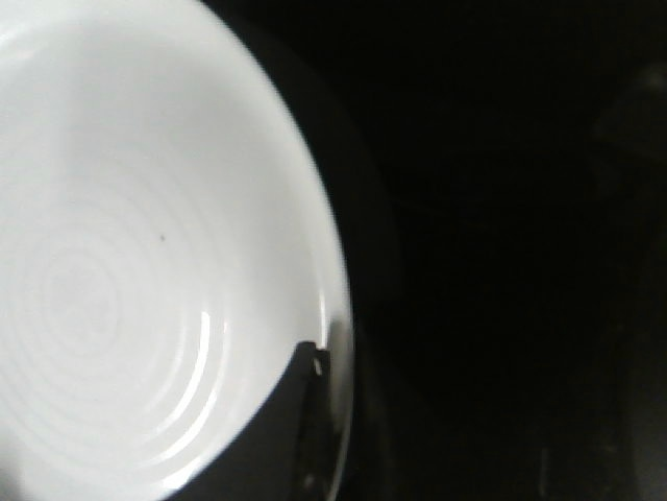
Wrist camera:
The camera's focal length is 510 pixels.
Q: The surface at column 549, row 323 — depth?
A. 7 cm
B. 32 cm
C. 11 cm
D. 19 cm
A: C
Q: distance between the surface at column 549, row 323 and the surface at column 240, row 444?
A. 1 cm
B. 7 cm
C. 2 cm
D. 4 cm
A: B
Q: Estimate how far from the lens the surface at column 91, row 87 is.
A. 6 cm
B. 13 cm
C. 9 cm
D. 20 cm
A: B
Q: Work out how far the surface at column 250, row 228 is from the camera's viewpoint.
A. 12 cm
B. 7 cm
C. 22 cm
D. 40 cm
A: A
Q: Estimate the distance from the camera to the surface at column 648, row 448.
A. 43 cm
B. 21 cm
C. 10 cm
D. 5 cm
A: C
